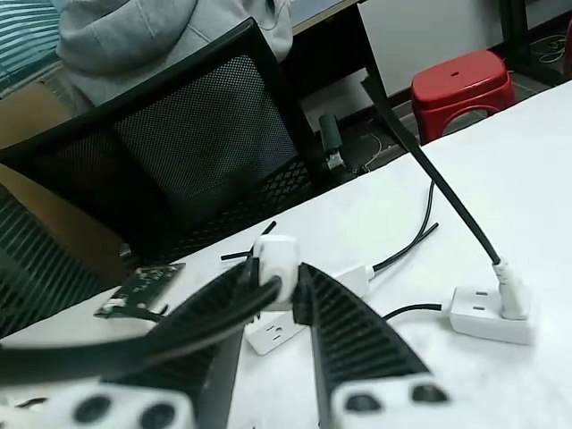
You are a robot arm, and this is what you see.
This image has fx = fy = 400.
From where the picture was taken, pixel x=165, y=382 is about 8 cm away.
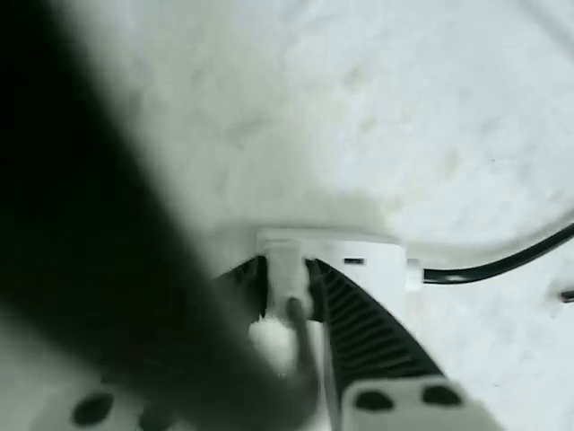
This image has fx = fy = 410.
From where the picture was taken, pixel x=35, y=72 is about 13 cm away.
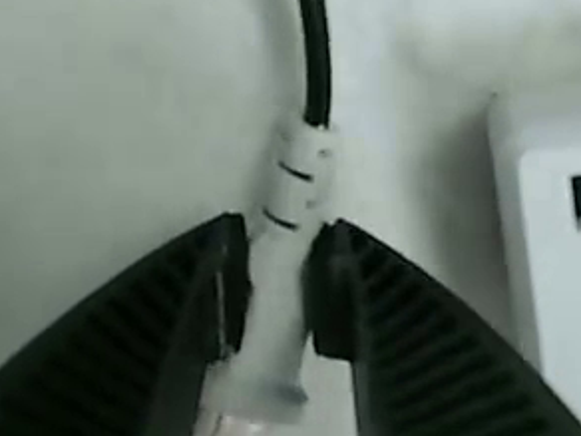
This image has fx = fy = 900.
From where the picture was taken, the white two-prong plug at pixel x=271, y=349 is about 13 cm away.
